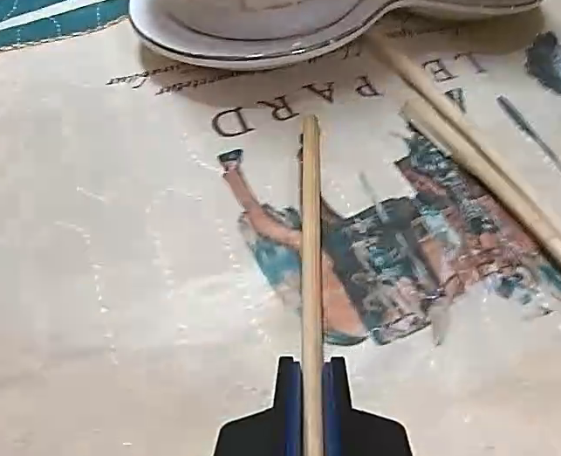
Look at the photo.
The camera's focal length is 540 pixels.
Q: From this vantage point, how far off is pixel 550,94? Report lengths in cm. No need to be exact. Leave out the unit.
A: 19
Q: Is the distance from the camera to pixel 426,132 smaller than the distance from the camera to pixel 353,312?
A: nope
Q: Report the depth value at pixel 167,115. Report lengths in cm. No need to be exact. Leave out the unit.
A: 19
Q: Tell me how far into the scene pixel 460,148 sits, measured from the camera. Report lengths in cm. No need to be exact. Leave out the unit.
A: 17
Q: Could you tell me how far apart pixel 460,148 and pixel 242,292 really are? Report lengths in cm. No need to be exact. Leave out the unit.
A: 9
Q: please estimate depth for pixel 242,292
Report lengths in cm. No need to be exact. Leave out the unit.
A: 14
